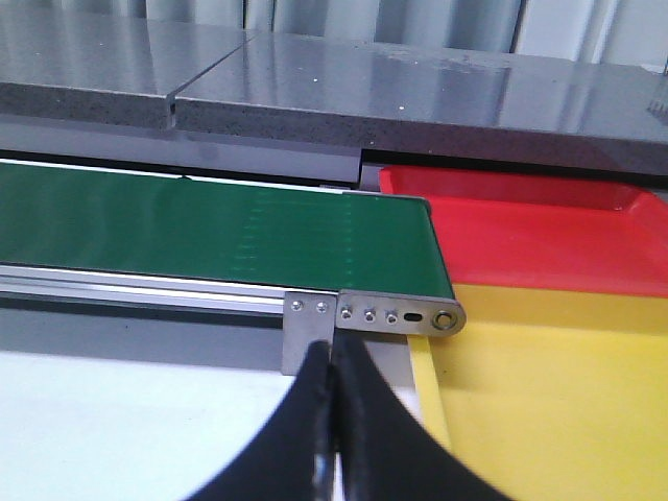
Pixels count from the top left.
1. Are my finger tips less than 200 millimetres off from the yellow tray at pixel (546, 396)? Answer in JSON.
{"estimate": false}
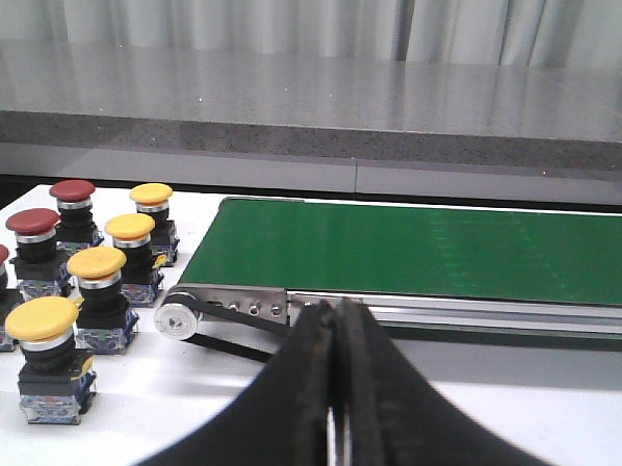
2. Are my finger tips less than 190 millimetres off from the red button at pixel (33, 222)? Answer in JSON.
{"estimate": false}
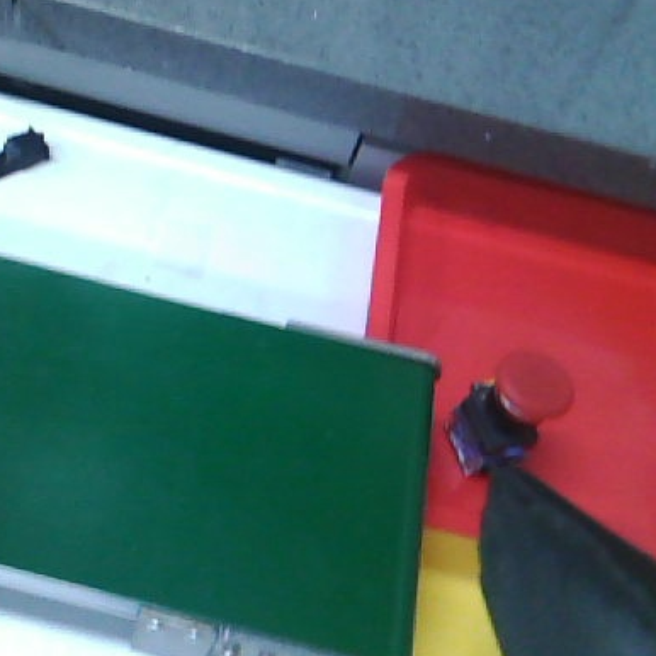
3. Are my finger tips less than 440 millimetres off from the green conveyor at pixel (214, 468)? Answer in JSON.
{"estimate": true}
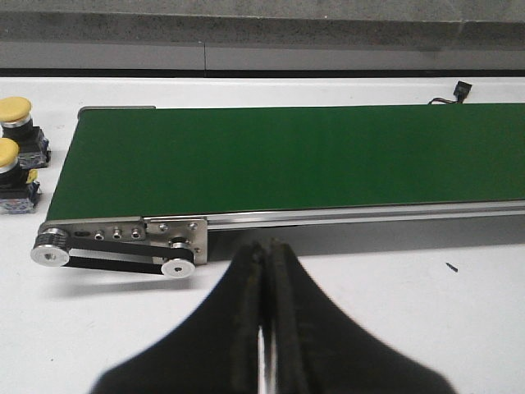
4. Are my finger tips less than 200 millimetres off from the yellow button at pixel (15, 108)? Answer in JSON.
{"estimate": false}
